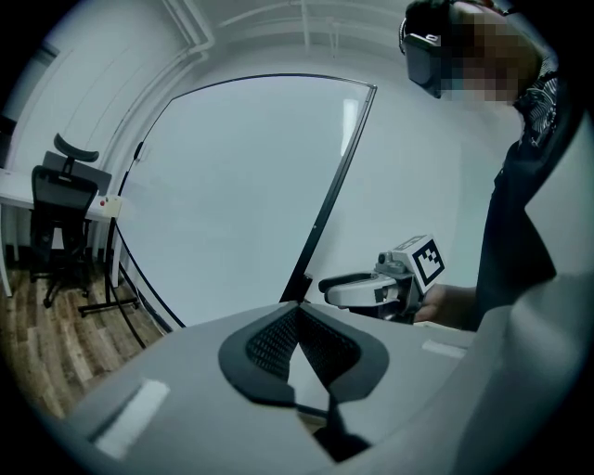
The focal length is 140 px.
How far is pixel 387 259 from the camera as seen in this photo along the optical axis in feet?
0.707

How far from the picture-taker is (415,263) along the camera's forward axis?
0.518 feet

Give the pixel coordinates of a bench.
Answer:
[11,190]

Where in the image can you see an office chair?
(58, 209)

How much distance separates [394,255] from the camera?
0.202 meters

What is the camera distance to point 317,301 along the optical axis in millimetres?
508

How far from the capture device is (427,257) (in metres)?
0.156

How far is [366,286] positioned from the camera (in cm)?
17.6

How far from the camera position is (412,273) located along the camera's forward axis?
0.160 m

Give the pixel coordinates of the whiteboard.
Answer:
(233, 186)

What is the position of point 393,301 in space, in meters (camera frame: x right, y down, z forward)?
(0.141, 0.096, 0.173)

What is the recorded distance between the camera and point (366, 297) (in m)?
0.176

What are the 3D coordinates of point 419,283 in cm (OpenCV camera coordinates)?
(16.8, 6.4, 15.1)
